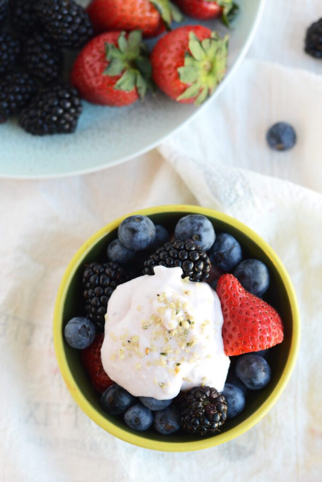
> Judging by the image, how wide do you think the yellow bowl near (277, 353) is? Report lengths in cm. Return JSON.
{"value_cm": 10.0}
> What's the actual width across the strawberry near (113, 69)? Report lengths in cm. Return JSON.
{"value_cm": 3.6}
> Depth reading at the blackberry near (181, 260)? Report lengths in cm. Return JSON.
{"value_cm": 29.3}
